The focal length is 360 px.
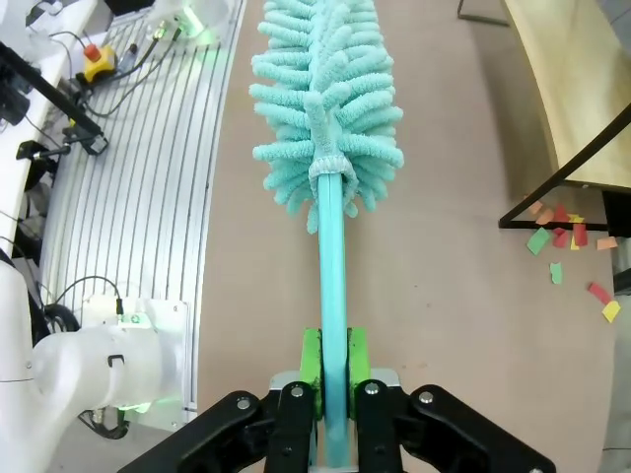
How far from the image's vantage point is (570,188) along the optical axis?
0.392 m

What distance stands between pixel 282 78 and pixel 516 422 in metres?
0.450

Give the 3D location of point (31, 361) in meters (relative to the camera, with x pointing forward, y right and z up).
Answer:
(0.279, -0.280, -0.118)

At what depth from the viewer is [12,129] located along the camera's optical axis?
0.689 meters

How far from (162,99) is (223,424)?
78.8cm

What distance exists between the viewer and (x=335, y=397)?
0.404 feet

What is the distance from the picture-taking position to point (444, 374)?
39.2 cm

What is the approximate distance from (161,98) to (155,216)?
0.279 m

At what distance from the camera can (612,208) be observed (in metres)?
0.371

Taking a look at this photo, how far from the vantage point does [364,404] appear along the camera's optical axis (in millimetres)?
99

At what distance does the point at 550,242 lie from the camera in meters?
0.388

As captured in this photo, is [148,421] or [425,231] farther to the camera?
[148,421]

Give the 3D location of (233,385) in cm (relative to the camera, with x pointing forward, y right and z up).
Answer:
(45.2, -9.6, -18.7)

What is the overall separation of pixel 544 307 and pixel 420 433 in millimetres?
388

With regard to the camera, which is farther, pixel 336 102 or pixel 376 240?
pixel 376 240

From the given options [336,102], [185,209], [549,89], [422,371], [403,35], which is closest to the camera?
[336,102]

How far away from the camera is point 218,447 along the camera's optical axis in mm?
86

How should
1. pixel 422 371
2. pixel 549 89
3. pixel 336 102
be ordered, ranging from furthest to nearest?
pixel 422 371 > pixel 549 89 > pixel 336 102

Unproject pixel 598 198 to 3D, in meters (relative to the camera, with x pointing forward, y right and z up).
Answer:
(0.378, 0.411, 0.067)

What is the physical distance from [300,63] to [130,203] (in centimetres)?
63.3

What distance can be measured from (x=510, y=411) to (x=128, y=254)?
70.6 cm

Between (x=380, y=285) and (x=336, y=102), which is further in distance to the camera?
(x=380, y=285)

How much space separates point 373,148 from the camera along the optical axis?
0.143 meters
